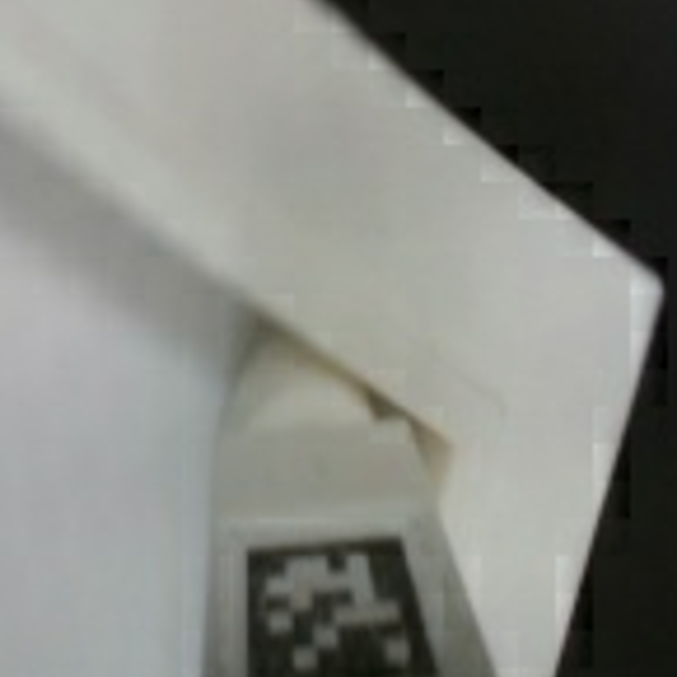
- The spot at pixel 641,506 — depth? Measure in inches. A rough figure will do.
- About 6 inches
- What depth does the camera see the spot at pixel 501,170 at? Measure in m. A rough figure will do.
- About 0.12 metres
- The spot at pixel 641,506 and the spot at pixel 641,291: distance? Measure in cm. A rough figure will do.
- About 4 centimetres
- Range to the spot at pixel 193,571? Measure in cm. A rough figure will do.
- About 15 centimetres
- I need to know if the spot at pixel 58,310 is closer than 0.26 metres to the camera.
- Yes
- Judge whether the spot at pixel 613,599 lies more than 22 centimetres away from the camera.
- No
